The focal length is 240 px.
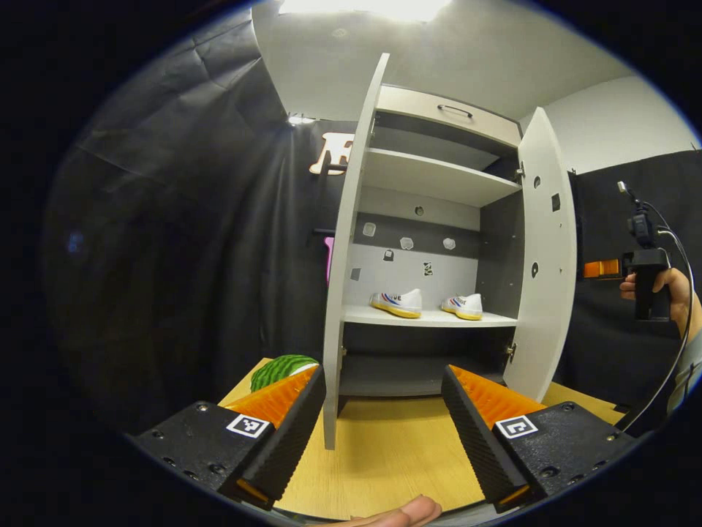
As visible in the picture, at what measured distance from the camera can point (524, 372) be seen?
1.215 ft

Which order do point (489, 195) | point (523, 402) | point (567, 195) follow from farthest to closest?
point (489, 195) → point (567, 195) → point (523, 402)

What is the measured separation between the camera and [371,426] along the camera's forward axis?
1.367 ft

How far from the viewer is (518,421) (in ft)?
0.169

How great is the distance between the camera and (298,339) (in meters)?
0.949

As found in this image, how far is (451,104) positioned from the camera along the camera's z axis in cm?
50.6

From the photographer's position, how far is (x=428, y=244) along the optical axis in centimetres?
71.8

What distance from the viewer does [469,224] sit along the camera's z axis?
718 mm

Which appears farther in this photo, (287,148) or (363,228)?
(287,148)

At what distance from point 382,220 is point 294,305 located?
0.537m

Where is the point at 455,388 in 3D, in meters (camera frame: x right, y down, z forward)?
(0.057, 0.082, 0.106)

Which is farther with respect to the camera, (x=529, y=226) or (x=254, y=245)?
(x=254, y=245)

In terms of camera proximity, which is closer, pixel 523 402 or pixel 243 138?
pixel 523 402

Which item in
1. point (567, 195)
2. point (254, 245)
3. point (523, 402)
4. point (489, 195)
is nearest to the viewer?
point (523, 402)

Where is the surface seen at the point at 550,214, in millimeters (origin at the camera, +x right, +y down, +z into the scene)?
(439, -128, 367)

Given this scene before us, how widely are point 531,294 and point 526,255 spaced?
11.8cm

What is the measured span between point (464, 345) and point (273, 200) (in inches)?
37.72

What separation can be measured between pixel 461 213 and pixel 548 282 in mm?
430

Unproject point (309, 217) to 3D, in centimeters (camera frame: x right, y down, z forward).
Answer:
(-17.3, -21.2, 93.6)

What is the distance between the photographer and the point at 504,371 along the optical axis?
44.9 centimetres

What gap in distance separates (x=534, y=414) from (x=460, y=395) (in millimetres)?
46

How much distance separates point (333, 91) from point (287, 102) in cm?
25.2

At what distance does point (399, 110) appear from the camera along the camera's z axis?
0.500m
